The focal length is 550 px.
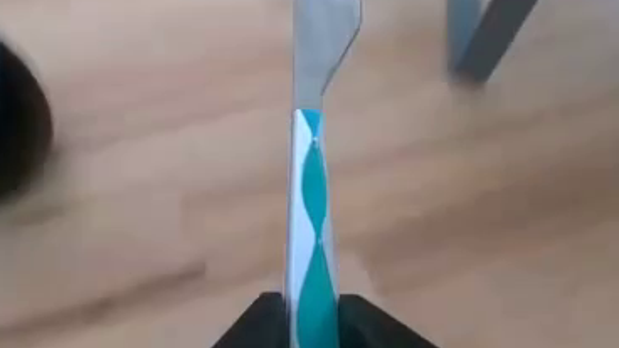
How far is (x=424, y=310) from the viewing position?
179mm

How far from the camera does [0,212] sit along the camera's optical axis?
17.9 centimetres

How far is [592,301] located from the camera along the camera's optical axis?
0.189 m

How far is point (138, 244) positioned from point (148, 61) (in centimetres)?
8.5

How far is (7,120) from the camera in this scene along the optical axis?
0.166 m

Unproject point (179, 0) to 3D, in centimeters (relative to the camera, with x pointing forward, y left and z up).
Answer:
(24.8, 5.9, 7.7)

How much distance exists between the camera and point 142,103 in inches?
8.38

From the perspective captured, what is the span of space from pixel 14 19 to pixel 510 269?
22.3 cm

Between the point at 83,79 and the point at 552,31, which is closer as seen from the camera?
the point at 83,79

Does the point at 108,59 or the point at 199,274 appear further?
the point at 108,59

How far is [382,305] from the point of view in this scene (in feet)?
0.583

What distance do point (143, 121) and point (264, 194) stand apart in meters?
0.056

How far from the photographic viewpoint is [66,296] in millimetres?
165

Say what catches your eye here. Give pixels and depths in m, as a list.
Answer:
- stick (313, 209): 0.113 m

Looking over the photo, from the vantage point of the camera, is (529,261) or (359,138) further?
(359,138)

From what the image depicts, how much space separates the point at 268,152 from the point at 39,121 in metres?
0.081

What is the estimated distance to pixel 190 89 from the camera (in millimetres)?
220

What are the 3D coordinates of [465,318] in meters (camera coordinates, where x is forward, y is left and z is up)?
(0.179, -0.051, -0.048)
